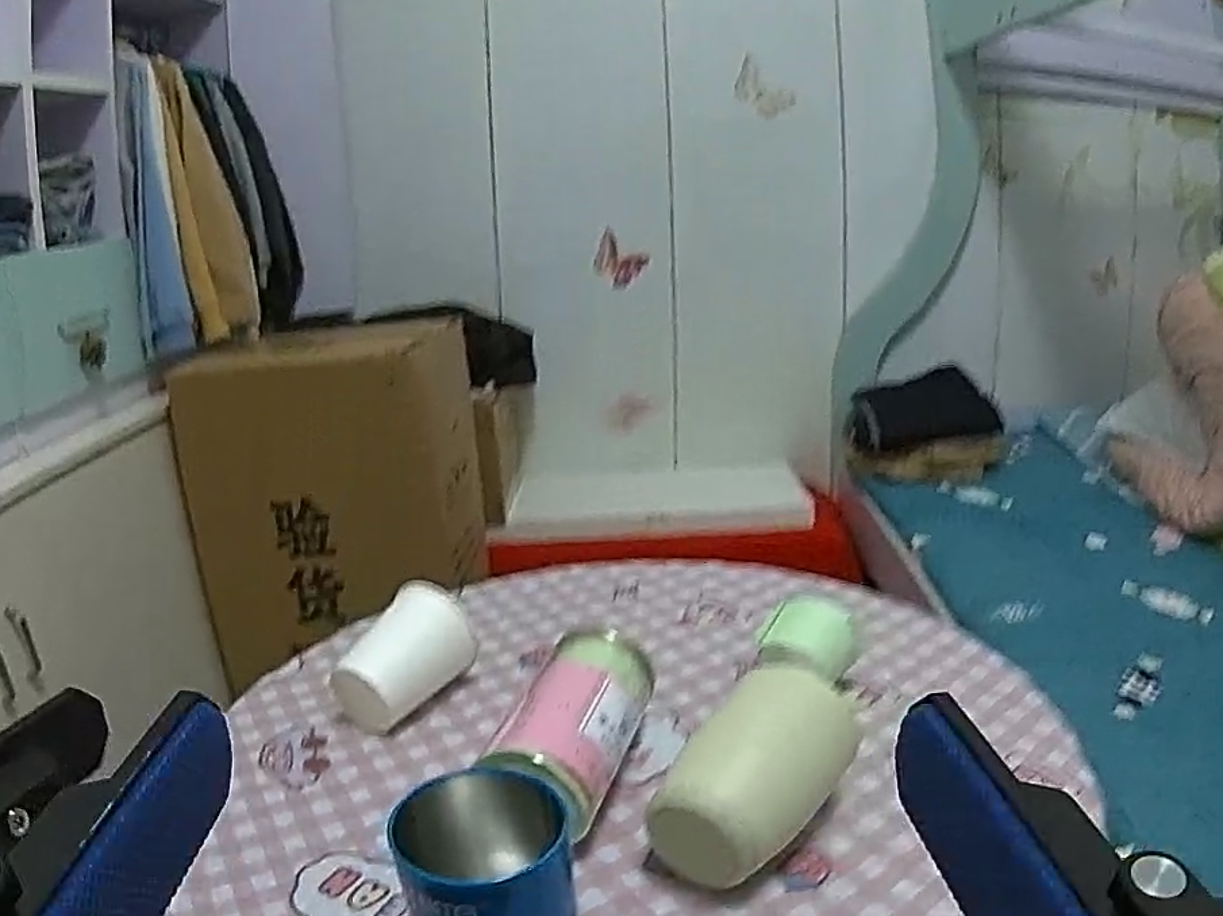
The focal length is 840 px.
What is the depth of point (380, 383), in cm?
118.4
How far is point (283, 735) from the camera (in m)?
0.515
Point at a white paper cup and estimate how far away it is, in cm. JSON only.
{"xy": [404, 674], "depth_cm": 51.2}
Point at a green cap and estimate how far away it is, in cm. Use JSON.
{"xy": [814, 632], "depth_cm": 49.5}
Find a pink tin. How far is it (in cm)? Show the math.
Location: (576, 726)
Opposite edges: (527, 691), (625, 759)
Span in the image = √((625 − 527)² + (759 − 691)²) = 119 px
Real span ≈ 6.3 cm
Depth = focal length × real span / span in the image = 840 × 6.3 / 119 = 44.5 cm
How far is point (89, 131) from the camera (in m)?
1.226
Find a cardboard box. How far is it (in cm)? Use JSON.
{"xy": [330, 482], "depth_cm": 124.8}
